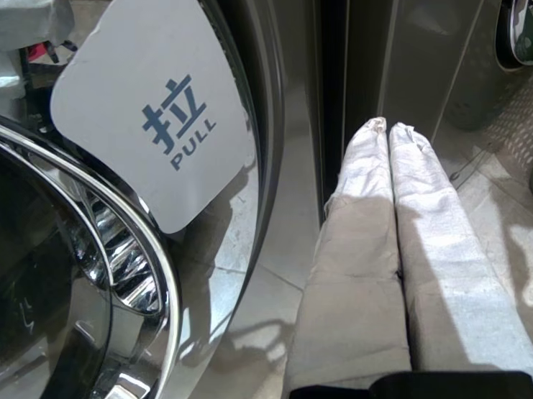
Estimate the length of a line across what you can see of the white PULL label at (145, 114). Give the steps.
Real span ≈ 5.3 cm
Endpoints: (101, 160), (217, 39)
Apparent span = √((217 - 101)² + (160 - 39)²) = 168 px
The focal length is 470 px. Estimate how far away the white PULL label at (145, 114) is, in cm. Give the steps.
Distance = focal length × real span / apparent span = 470 × 5.3 / 168 = 14.8 cm
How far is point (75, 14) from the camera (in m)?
0.110
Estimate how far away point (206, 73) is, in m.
0.157
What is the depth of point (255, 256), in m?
0.293
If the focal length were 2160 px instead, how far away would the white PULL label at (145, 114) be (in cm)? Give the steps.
Distance = focal length × real span / apparent span = 2160 × 5.3 / 168 = 68.1 cm
